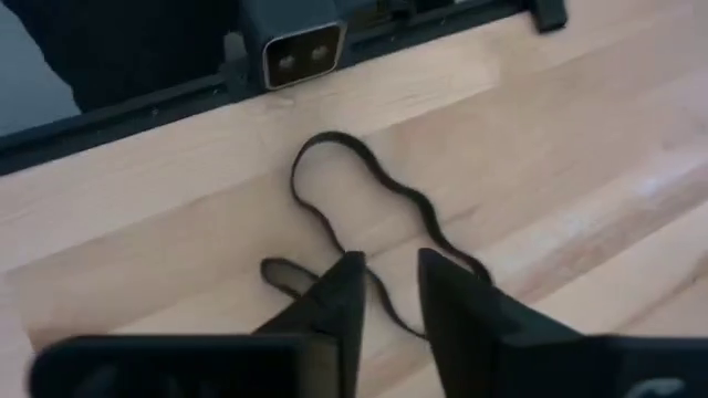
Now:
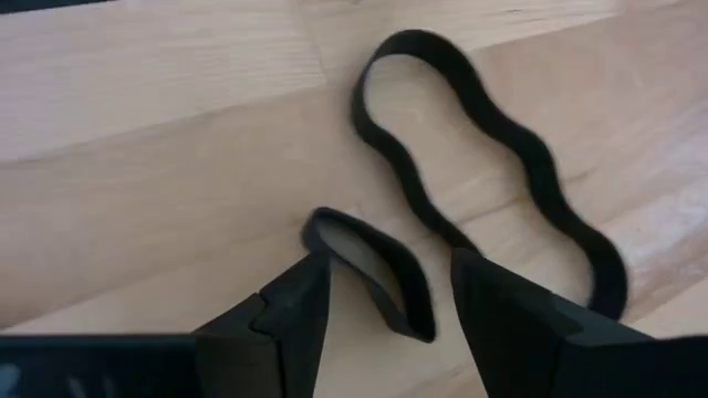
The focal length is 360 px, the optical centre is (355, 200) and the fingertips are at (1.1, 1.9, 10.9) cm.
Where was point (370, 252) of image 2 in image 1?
[306, 282]
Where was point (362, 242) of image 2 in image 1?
[304, 276]
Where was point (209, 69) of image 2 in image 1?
[196, 170]
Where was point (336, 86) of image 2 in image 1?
[278, 172]
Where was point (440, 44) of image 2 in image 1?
[348, 138]
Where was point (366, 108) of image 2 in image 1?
[295, 187]
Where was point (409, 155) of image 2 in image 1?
[324, 215]
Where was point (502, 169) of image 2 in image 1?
[403, 213]
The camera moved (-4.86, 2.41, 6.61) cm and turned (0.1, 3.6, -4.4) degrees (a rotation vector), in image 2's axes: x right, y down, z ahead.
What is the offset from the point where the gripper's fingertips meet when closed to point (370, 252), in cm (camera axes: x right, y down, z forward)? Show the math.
Same point in image 1: (306, 282)
Lens distortion: small
With the camera's turn undone = (306, 282) rotated by (-0.1, -3.6, 4.4) degrees = (276, 279)
Disparity in x = 276 - 370 = -94 px
Pixels from centre = 276 - 355 = -79 px
Depth = (focal length * move right - pixels from centre * move ahead) / disparity = (360 * (-4.86) - (-79) * 6.61) / (-94) = (-1749.6 - (-522.19)) / (-94) = -1227.41 / (-94) = 13.1 cm
Right of the camera = (x - centre x) * depth / focal length = (370 - 355) * 13.1 / 360 = 0.5 cm
Down from the camera = (y - centre y) * depth / focal length = (252 - 200) * 13.1 / 360 = 1.9 cm
From the fingertips = (right, down, depth) - fingertips = (0.5, 1.9, 13.1) - (1.1, 1.9, 10.9) = (-0.6, 0.0, 2.2) cm
Would closing now pinch that exact spot? no
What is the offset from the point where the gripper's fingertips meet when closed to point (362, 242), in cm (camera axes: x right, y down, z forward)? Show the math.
Same point in image 1: (304, 276)
Lens distortion: small
With the camera's turn undone = (304, 276) rotated by (-0.1, -3.6, 4.4) degrees = (275, 272)
Disparity in x = 275 - 362 = -87 px
Pixels from centre = 275 - 355 = -80 px
Depth = (focal length * move right - pixels from centre * move ahead) / disparity = (360 * (-4.86) - (-80) * 6.61) / (-87) = (-1749.6 - (-528.8)) / (-87) = -1220.8 / (-87) = 14.0 cm
Right of the camera = (x - centre x) * depth / focal length = (362 - 355) * 14.0 / 360 = 0.3 cm
Down from the camera = (y - centre y) * depth / focal length = (242 - 200) * 14.0 / 360 = 1.6 cm
From the fingertips = (right, down, depth) - fingertips = (0.3, 1.6, 14.0) - (1.1, 1.9, 10.9) = (-0.8, -0.3, 3.1) cm
Would closing now pinch that exact spot? no
